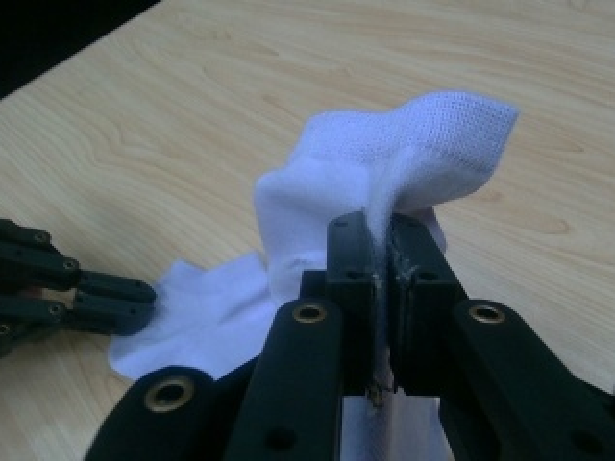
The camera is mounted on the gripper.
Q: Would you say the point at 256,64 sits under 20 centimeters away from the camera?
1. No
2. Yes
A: 1
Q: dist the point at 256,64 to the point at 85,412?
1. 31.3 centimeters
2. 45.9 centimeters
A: 1
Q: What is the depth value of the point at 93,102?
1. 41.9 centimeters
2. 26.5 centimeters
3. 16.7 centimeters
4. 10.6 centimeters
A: 1
